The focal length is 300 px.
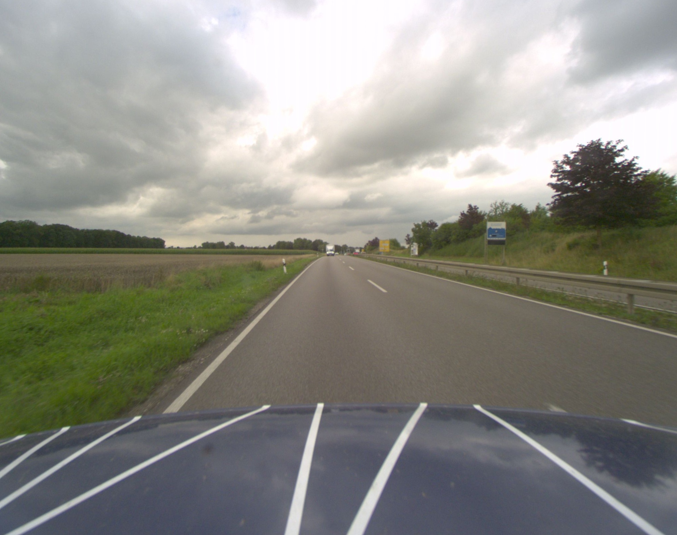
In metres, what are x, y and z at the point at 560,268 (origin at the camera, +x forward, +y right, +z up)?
(27.31, 18.89, -0.03)

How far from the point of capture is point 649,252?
73.3 feet

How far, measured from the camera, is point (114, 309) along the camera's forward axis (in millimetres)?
7541

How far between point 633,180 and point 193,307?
32644 millimetres

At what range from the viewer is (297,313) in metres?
8.01

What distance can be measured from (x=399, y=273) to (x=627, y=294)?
12.8m

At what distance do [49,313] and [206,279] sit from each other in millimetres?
5116

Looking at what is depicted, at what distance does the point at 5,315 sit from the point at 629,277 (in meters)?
29.8

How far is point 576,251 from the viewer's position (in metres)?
30.1

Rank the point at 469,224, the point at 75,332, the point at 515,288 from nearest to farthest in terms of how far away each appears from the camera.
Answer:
the point at 75,332 < the point at 515,288 < the point at 469,224

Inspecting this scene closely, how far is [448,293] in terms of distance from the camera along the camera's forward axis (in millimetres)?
11047

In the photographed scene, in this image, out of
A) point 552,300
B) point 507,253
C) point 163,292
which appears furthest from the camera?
point 507,253

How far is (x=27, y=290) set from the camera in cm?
1017

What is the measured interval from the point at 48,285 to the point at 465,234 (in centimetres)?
6621

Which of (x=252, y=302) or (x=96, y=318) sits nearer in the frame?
(x=96, y=318)

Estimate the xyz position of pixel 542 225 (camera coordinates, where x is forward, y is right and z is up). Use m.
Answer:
(49.01, 31.48, 6.59)

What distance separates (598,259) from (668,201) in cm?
1392

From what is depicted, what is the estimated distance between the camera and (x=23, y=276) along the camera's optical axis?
454 inches

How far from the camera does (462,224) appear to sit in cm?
6505

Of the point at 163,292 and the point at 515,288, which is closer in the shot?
the point at 163,292

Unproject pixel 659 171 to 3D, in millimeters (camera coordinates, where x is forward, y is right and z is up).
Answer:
(33981, 33955, 10251)

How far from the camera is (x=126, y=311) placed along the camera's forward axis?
25.8 feet
